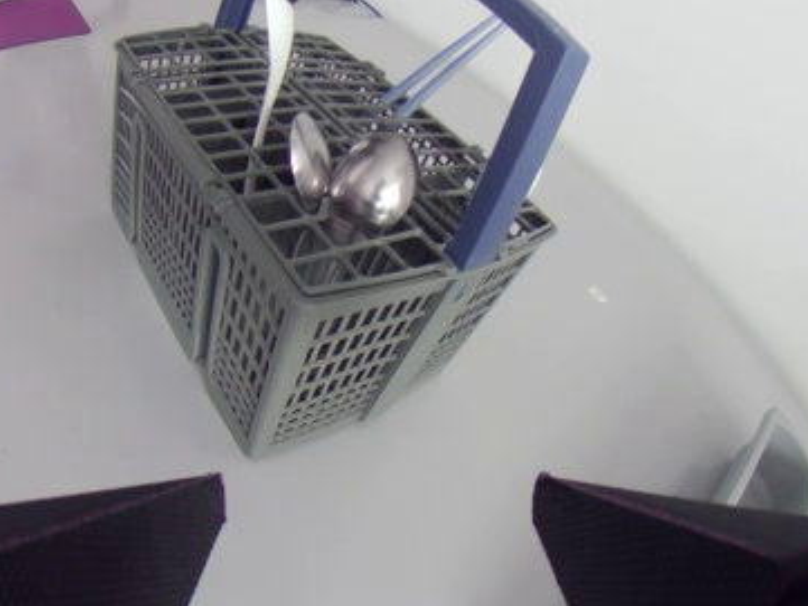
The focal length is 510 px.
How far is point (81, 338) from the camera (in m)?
0.238
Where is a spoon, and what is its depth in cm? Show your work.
Location: (377, 173)
Opposite edges: (329, 188), (414, 183)
Apparent span = sqrt((414 - 329)**2 + (188 - 183)**2) = 85 px
Actual span ~ 3.0 cm
Depth = focal length * actual span / apparent span = 510 * 3.0 / 85 = 18.0 cm
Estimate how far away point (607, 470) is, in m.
0.315
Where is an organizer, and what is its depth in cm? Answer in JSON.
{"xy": [318, 323], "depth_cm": 16.9}
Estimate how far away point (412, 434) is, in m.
0.279
